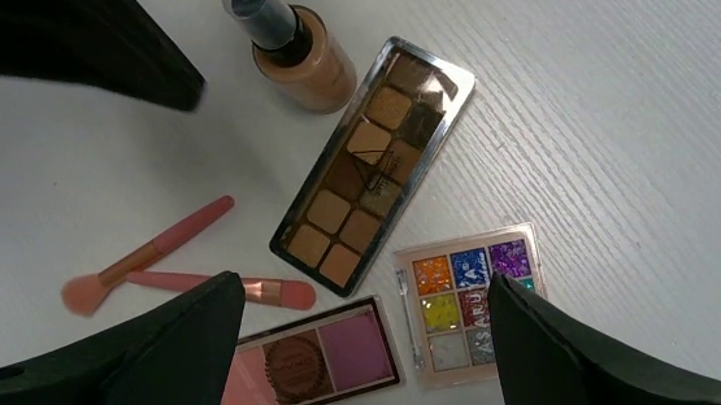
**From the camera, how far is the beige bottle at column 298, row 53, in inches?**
about 8.6 inches

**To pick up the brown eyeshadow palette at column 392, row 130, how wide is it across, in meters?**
about 0.052 meters

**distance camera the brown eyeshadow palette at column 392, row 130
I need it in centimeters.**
about 26.4 centimeters

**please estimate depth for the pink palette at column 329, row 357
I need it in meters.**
about 0.262 meters

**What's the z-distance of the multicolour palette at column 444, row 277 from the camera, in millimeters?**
about 254 millimeters

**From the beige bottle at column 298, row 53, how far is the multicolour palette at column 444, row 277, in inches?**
about 4.9 inches

